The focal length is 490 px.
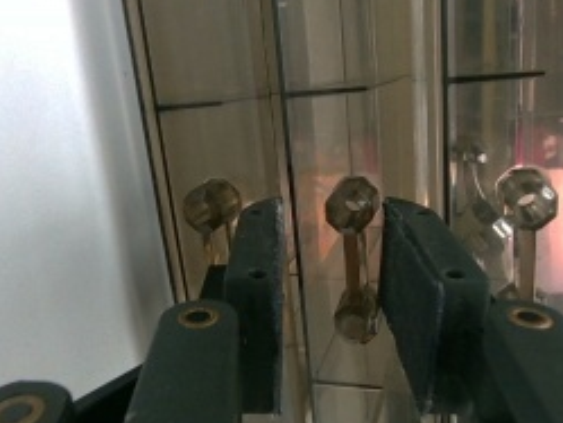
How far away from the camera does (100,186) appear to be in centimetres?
10.8

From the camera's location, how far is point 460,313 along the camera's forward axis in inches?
2.85

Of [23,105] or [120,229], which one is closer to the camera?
[23,105]

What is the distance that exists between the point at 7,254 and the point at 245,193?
44 millimetres

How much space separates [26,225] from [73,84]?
30mm

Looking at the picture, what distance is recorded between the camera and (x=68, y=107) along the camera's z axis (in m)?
0.100

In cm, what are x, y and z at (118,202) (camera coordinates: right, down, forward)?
(-3.7, -0.2, 11.4)

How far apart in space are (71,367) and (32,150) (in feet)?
0.144

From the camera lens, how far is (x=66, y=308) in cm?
9.9

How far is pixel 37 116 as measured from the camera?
0.304 ft

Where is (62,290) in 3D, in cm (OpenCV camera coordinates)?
(-4.3, 1.6, 9.8)

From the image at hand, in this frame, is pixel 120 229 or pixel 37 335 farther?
pixel 120 229

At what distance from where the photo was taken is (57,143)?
0.319 feet

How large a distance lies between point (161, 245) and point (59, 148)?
3.0 cm

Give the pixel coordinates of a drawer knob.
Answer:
(353, 204)

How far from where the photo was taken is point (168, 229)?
113 mm

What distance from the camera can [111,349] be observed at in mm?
104

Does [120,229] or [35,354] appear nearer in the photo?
[35,354]
